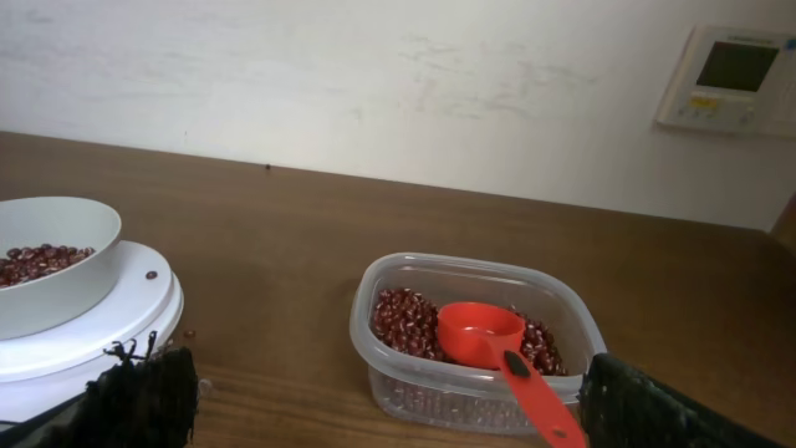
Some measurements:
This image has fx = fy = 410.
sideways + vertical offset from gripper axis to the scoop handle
Right by 6.8 centimeters, down by 8.0 centimeters

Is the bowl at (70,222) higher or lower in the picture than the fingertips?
Higher

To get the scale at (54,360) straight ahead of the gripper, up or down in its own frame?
Down

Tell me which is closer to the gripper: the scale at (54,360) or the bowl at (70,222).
The scale

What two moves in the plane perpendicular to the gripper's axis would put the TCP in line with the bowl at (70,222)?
Left by 25.6 centimeters, down by 5.8 centimeters

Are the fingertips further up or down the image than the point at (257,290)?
Down

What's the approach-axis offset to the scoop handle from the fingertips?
5.5 centimeters

